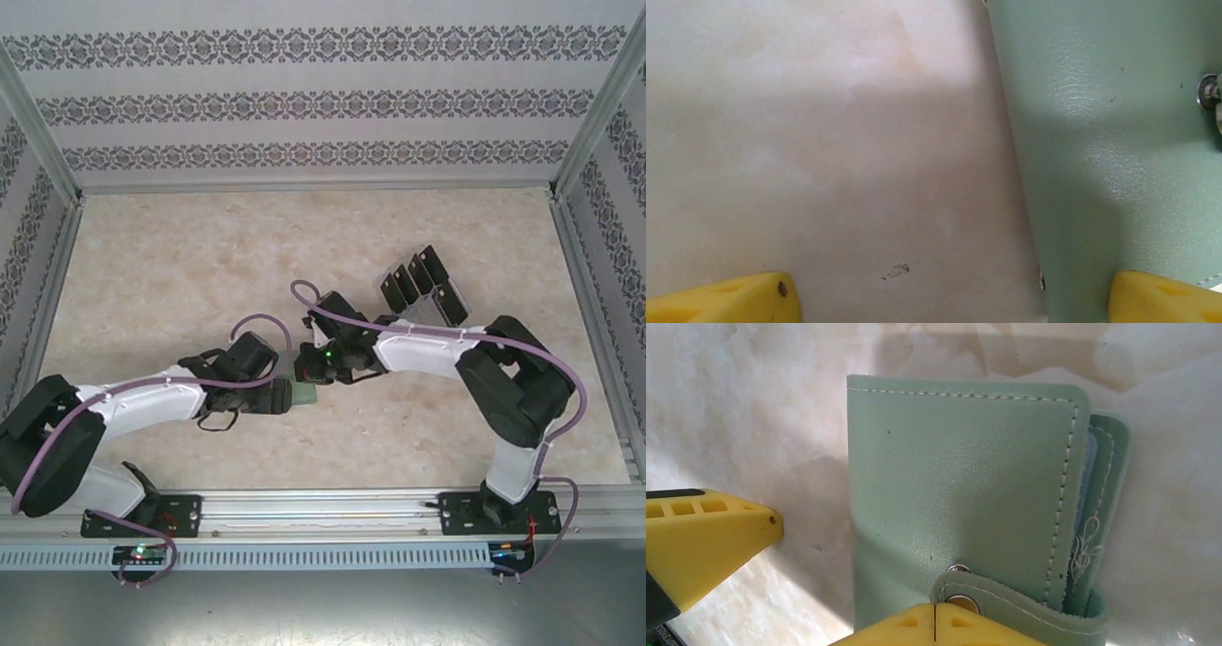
1. pointing at the card holder at x=1124, y=110: required horizontal and vertical move
A rough figure will do.
0.04 m to the right, 0.04 m up.
